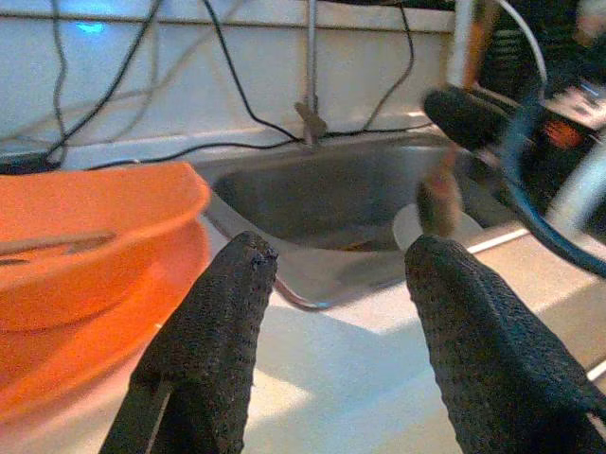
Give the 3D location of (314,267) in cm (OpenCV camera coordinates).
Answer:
(0.6, 3.0, 27.8)

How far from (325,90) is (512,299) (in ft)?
2.31

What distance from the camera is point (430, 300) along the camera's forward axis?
88 mm

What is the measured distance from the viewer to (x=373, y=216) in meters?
0.74

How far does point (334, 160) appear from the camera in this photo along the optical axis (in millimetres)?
657

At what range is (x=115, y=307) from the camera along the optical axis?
0.22m

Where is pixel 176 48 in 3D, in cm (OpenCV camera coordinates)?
(-18.8, -25.6, 55.1)

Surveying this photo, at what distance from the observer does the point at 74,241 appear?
0.25 metres

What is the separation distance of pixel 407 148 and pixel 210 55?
0.37 metres

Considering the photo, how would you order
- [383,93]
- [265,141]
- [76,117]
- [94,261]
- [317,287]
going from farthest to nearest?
[383,93]
[265,141]
[76,117]
[317,287]
[94,261]

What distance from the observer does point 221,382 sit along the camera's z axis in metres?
0.06

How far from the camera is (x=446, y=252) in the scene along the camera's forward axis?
0.09m

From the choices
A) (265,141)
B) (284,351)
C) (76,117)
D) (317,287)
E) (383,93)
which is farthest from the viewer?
(383,93)

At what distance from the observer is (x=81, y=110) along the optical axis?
0.52m

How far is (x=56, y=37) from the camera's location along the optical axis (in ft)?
1.58

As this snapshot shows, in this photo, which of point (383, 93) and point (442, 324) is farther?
point (383, 93)

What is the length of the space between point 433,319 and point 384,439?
12.6 centimetres

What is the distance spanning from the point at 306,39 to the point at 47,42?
355mm

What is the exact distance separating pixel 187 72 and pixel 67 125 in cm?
18.0

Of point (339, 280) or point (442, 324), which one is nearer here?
point (442, 324)

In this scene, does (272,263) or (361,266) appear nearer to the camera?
(272,263)

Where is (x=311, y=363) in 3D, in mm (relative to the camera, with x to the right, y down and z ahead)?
(2, 70, 194)

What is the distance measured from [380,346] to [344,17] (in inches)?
24.15
